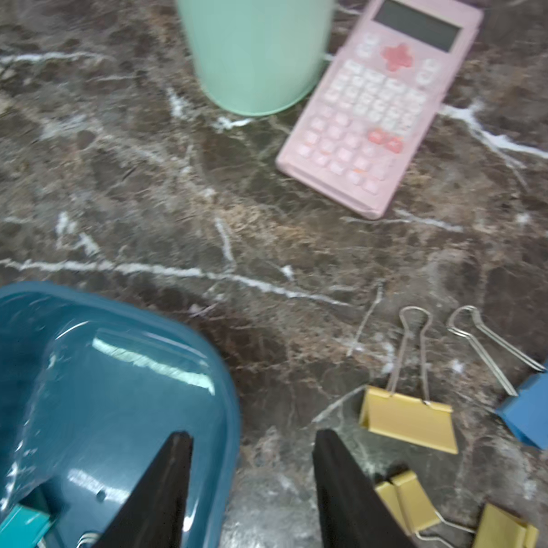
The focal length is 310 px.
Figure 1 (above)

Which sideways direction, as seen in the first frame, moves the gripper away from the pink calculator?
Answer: Left.
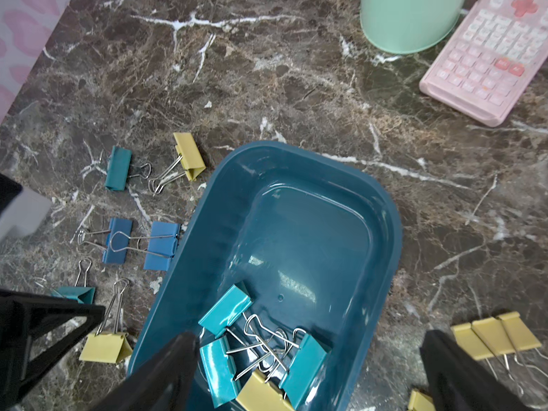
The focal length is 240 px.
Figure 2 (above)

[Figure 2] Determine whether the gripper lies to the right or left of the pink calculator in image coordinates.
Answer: Left.
